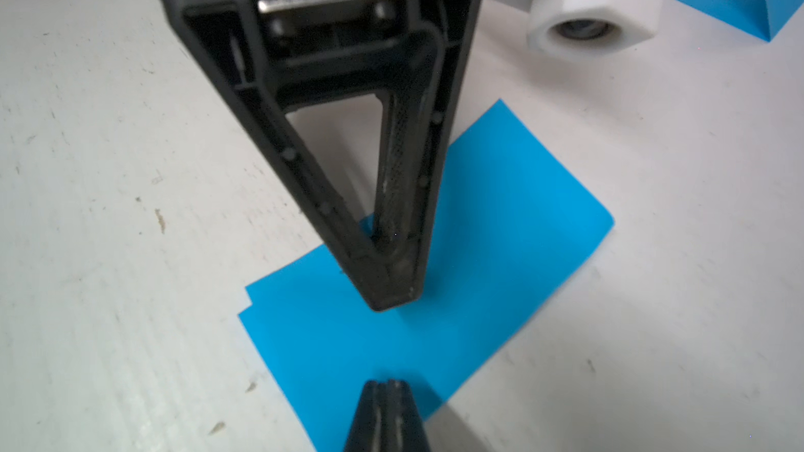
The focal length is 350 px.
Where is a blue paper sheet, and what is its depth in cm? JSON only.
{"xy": [520, 225], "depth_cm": 13.0}
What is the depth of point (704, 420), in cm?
10.2
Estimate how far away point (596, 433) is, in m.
0.099
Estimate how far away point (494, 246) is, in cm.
12.6
